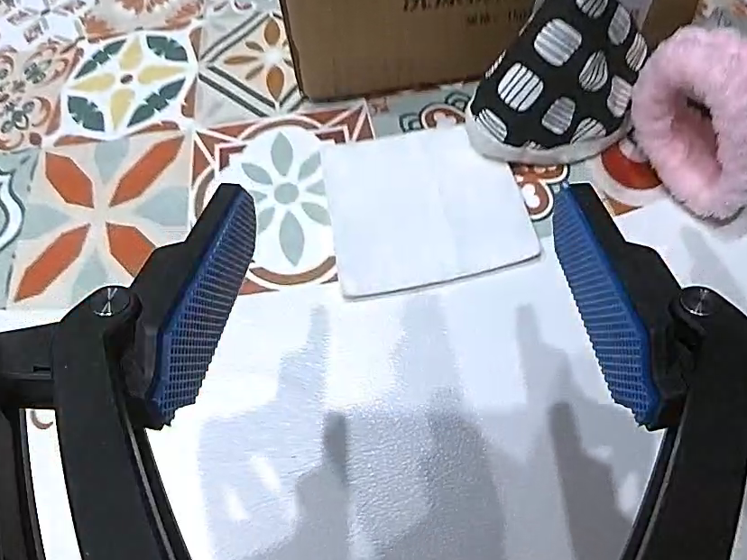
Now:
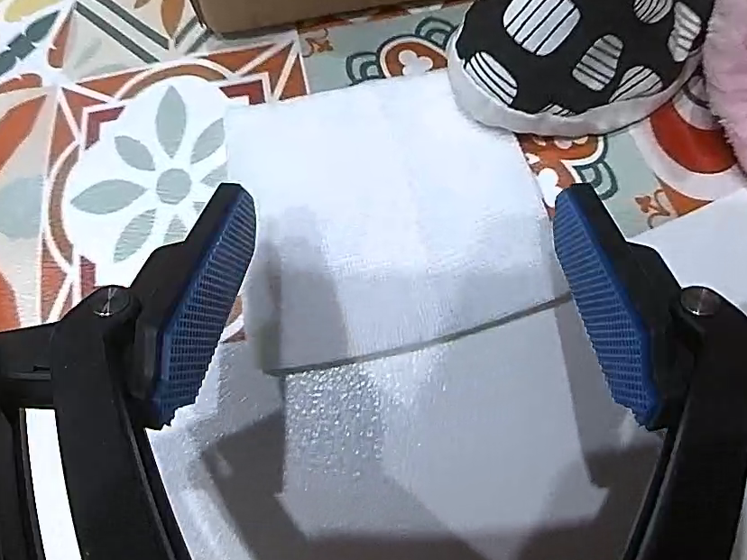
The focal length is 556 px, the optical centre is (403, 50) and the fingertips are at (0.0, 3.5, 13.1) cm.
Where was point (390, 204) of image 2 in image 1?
[428, 204]
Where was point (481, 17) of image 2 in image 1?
[485, 89]
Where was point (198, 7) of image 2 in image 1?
[300, 83]
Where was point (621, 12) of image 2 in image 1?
[570, 83]
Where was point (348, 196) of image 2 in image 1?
[401, 198]
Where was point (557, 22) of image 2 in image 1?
[530, 90]
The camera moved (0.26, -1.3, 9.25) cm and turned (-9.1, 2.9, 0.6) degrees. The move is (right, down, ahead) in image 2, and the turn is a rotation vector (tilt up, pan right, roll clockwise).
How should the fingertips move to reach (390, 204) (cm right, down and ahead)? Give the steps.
In image 1: (428, 204)
Lens distortion: small
With the camera's turn undone = (428, 204) rotated by (9.1, -2.9, -0.6) degrees = (401, 112)
Disparity in y = 112 − 204 = -92 px
Pixels from centre = 112 − 50 = 62 px
Depth = (focal length × move down − pixels from centre × move ahead) ÷ disparity = (556 × (-1.3) − 62 × 9.25) ÷ (-92) = (-722.8 − 573.5) ÷ (-92) = -1296.3 ÷ (-92) = 14.1 cm
Right of the camera = (x − centre x) × depth ÷ focal length = (390 − 403) × 14.1 ÷ 556 = -0.3 cm
Down from the camera = (y − centre y) × depth ÷ focal length = (204 − 50) × 14.1 ÷ 556 = 3.9 cm
From the fingertips = (right, down, depth) − fingertips = (-0.3, 3.9, 14.1) − (0.0, 3.5, 13.1) = (-0.3, 0.4, 1.0) cm
Is that point where the fingertips would close? maybe
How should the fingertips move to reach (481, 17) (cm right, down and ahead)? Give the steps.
In image 1: (485, 89)
Lens distortion: small
With the camera's turn undone = (485, 89) rotated by (9.1, -2.9, -0.6) degrees = (456, 0)
Disparity in x = 456 − 481 = -25 px
Pixels from centre = 456 − 403 = 53 px
Depth = (focal length × move right − pixels from centre × move ahead) ÷ disparity = (556 × 0.26 − 53 × 9.25) ÷ (-25) = (144.56 − 490.25) ÷ (-25) = -345.69 ÷ (-25) = 13.8 cm
Right of the camera = (x − centre x) × depth ÷ focal length = (481 − 403) × 13.8 ÷ 556 = 1.9 cm
Down from the camera = (y − centre y) × depth ÷ focal length = (17 − 50) × 13.8 ÷ 556 = -0.8 cm
From the fingertips = (right, down, depth) − fingertips = (1.9, -0.8, 13.8) − (0.0, 3.5, 13.1) = (1.9, -4.3, 0.7) cm
Is that point where the fingertips would close? no
